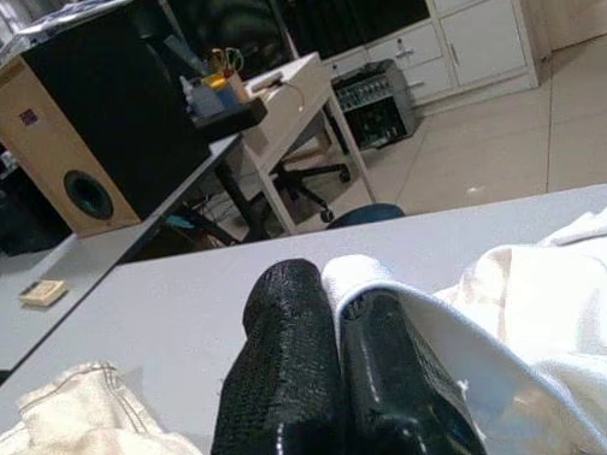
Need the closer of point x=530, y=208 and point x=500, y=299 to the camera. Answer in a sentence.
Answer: Checking point x=530, y=208 against point x=500, y=299, the one with less depth is point x=500, y=299.
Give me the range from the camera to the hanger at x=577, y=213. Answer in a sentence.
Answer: There isn't a hanger in this view.
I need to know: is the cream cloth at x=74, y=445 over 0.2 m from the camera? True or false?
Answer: true
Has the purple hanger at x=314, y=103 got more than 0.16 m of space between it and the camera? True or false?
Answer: This photo doesn't show any purple hanger.
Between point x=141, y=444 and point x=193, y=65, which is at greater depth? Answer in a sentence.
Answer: Ranking point x=141, y=444 and point x=193, y=65 by depth, the farther comes out as point x=193, y=65.
